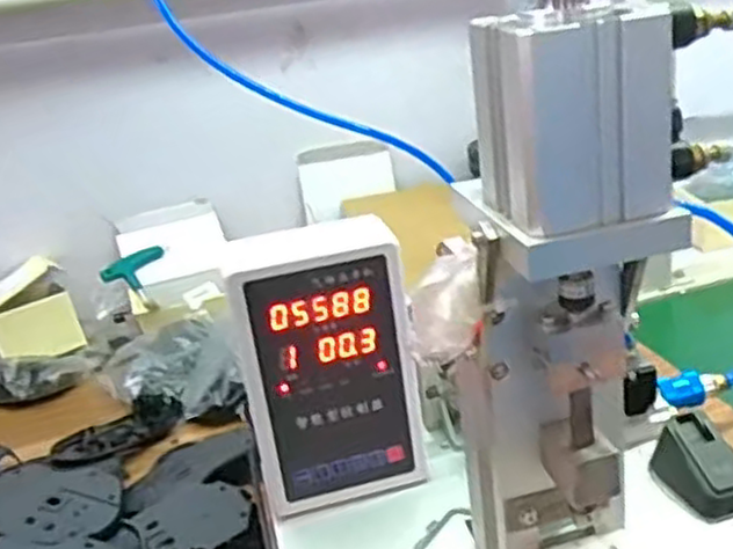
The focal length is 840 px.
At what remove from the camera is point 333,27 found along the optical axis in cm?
101.3

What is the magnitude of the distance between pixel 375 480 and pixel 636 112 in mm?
341

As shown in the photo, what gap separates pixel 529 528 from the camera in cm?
44.1

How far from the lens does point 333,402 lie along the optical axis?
54.3 centimetres

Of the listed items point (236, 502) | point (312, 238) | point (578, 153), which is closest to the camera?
point (578, 153)

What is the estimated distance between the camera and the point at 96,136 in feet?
3.365

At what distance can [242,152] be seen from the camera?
41.26 inches

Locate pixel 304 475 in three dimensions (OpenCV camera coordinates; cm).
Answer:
(-4.1, 13.2, 55.6)

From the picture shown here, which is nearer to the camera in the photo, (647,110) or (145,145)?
(647,110)

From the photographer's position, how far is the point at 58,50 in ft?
3.219

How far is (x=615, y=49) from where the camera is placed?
30.4 centimetres

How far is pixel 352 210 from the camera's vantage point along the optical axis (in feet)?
3.483

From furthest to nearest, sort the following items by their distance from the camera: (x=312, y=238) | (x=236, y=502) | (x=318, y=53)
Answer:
(x=318, y=53)
(x=236, y=502)
(x=312, y=238)

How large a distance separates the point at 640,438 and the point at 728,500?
0.093 metres

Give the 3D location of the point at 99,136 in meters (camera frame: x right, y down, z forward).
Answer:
(-0.319, -0.166, 1.026)

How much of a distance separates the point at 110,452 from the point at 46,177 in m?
0.449

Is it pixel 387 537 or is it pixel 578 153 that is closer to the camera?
pixel 578 153

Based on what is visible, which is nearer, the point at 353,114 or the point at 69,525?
the point at 69,525

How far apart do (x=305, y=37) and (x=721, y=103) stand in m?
0.638

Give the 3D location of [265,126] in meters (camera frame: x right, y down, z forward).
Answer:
(-0.124, -0.182, 1.040)

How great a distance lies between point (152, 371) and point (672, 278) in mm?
567

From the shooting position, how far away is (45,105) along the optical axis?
1.001 metres

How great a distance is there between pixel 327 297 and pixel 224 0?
1.809 ft
